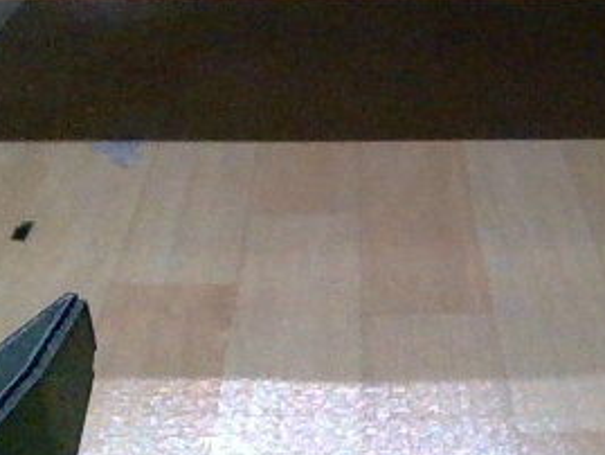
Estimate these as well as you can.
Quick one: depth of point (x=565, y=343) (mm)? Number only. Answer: 878
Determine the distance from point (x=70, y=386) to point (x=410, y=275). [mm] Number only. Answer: 881
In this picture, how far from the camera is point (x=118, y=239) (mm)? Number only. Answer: 1031
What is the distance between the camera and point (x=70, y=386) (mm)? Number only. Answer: 100
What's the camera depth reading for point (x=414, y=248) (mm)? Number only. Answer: 999
